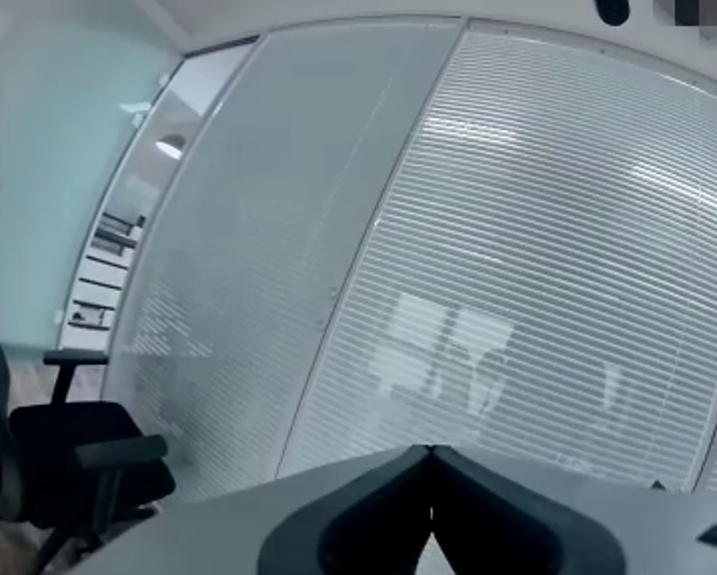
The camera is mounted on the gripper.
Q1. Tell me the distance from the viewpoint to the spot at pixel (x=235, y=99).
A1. ~140.8 cm

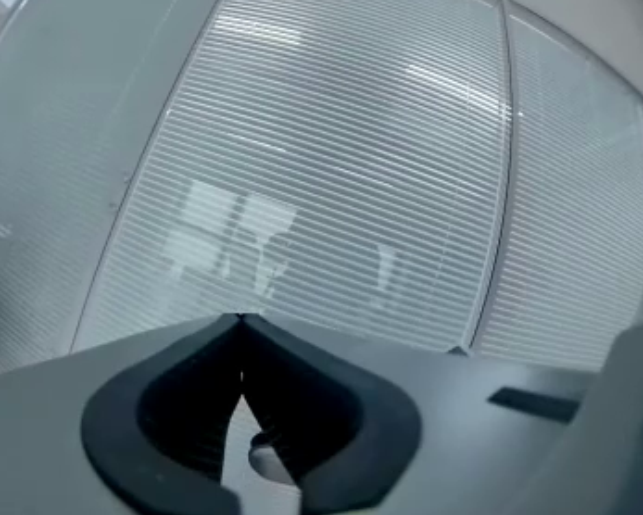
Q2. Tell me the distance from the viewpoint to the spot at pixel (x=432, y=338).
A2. ~83.8 cm

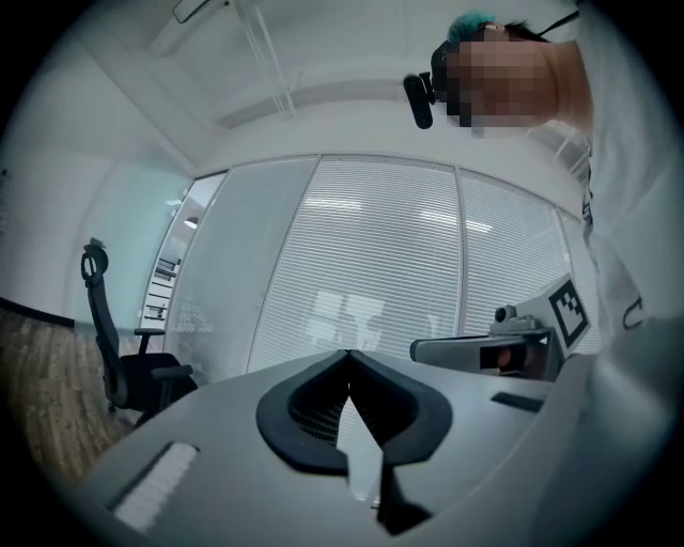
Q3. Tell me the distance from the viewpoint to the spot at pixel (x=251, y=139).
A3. ~158.3 cm

